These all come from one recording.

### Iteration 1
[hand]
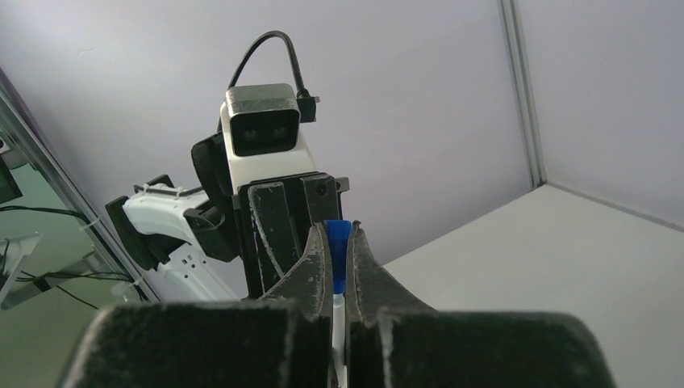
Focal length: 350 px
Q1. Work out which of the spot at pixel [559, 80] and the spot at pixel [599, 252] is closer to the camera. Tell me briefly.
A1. Should be the spot at pixel [599, 252].


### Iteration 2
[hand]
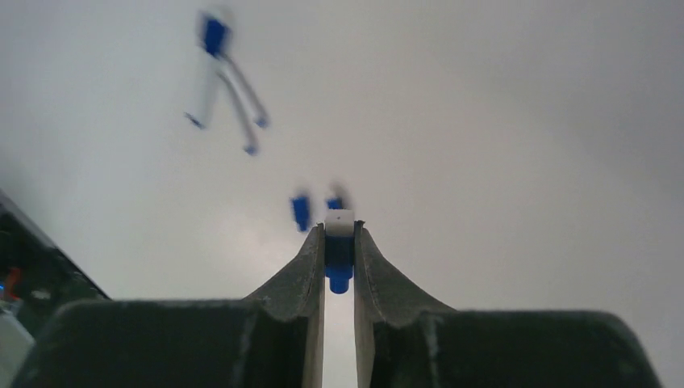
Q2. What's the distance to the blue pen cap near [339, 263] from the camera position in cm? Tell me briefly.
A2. Somewhere near 13.4 cm.

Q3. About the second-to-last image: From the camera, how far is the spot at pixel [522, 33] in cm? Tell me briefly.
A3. Approximately 80.2 cm.

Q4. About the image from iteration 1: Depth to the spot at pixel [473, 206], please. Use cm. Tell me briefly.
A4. It's 94.9 cm away.


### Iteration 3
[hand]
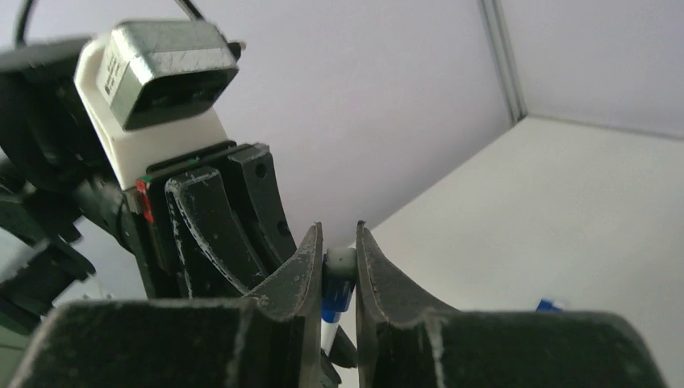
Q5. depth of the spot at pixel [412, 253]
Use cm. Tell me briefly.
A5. About 61.3 cm.


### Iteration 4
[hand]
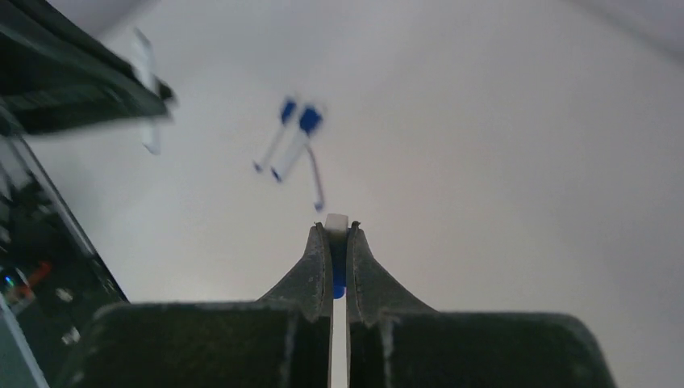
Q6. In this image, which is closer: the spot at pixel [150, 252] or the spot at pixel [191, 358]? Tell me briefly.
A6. The spot at pixel [191, 358], by the look of it.

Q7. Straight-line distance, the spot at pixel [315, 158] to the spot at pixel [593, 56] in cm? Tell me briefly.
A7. Best guess: 39.5 cm.

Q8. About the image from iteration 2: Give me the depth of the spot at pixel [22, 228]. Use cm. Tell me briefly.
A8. The camera is 43.9 cm from the spot at pixel [22, 228].

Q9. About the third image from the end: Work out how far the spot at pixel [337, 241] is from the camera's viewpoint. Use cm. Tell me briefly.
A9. Maybe 13.1 cm.

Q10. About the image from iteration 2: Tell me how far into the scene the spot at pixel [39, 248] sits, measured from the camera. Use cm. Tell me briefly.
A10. Roughly 43.2 cm from the viewpoint.

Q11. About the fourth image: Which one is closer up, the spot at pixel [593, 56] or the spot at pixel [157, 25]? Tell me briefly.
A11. That's the spot at pixel [593, 56].

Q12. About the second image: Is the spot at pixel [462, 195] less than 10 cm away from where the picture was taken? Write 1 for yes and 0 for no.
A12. 0

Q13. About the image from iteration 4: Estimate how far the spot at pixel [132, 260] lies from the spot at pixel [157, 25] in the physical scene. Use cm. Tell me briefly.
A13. I get 38.3 cm.

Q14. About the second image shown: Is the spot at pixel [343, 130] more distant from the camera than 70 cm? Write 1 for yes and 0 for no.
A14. 0

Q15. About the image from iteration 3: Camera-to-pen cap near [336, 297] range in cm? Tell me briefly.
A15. I'd estimate 12.2 cm.

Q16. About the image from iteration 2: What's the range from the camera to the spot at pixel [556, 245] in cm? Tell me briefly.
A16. Approximately 27.6 cm.

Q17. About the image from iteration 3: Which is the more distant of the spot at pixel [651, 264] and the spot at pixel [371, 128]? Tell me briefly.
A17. The spot at pixel [371, 128] is further away.

